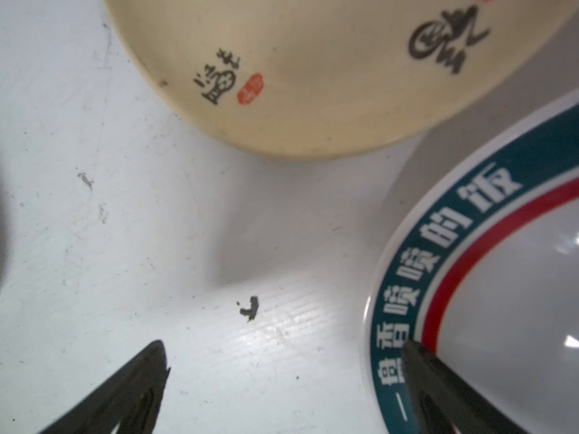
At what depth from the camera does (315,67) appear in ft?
0.28

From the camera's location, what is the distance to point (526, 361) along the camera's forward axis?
9.2 cm

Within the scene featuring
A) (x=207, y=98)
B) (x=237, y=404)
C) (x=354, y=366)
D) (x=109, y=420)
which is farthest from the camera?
(x=237, y=404)

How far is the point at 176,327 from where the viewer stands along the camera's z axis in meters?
0.13

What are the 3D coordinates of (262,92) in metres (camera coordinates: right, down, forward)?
(-0.010, -0.042, 0.087)

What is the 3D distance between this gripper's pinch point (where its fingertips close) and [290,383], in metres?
0.03

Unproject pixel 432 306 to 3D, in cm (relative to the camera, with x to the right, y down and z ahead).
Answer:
(5.2, 3.0, 9.0)

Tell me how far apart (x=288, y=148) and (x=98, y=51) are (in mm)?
101

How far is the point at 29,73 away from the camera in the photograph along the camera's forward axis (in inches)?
4.49

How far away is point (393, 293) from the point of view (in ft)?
0.29

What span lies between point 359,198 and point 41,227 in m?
0.17

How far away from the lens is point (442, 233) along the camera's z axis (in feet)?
0.27

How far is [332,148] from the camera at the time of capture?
7.6 cm

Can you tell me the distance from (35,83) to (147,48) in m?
0.08

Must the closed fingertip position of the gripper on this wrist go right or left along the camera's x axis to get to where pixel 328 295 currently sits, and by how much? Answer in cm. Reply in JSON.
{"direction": "right", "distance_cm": 2.1}

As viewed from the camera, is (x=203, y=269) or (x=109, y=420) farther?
(x=203, y=269)

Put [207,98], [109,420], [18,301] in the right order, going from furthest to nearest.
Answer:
1. [18,301]
2. [207,98]
3. [109,420]

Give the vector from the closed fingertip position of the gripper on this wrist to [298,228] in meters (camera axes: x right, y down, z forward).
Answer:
(0.008, -0.045, 0.006)

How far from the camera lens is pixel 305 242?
0.10 metres

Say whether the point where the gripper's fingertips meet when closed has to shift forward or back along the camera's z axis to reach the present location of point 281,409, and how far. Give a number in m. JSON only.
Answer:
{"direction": "forward", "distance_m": 0.027}

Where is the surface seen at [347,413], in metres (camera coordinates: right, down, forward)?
(0.027, 0.085, 0.113)

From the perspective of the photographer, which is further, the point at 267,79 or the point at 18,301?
the point at 18,301

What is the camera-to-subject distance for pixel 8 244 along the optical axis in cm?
14.2

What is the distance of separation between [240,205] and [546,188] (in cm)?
10.1

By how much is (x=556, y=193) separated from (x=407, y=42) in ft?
0.20

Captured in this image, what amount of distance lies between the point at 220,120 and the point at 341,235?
2.37 inches

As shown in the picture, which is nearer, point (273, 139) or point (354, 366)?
point (273, 139)
